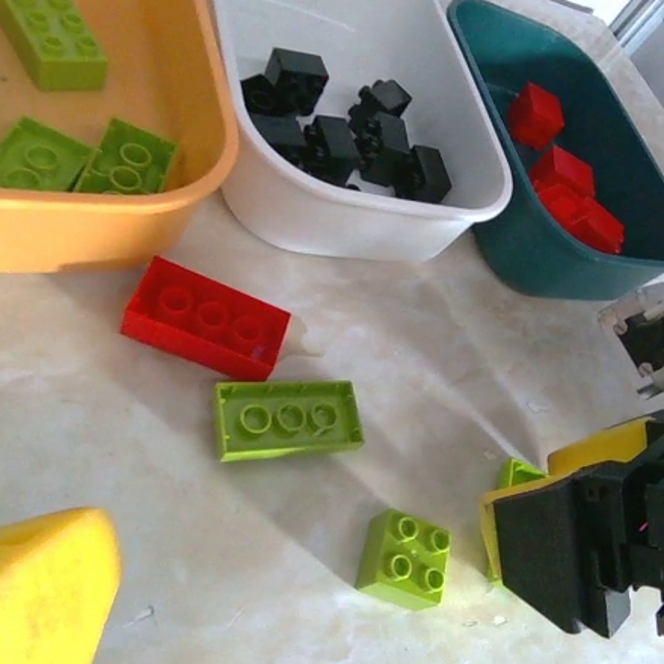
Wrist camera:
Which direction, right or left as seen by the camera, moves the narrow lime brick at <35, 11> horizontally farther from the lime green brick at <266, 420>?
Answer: left
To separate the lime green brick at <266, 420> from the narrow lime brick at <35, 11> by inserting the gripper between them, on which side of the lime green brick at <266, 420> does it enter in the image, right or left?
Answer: left
